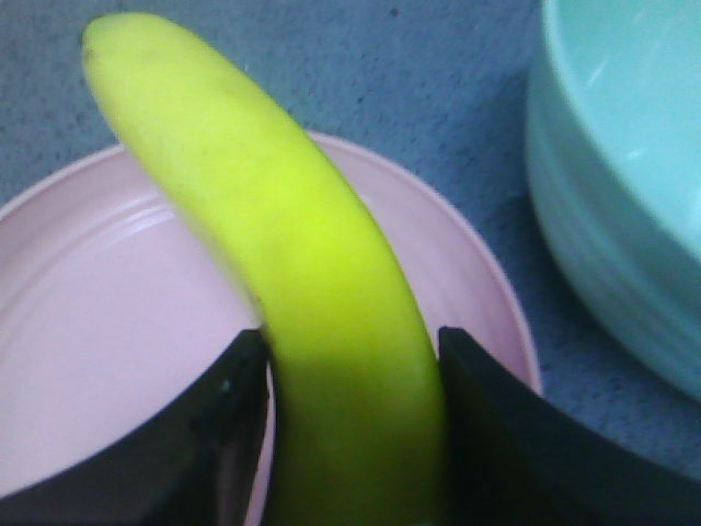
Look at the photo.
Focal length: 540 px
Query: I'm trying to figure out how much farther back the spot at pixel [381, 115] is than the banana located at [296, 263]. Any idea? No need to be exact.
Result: 6 inches
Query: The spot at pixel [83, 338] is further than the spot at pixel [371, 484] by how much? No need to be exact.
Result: 4 inches
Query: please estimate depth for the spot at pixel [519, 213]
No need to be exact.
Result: 9 inches
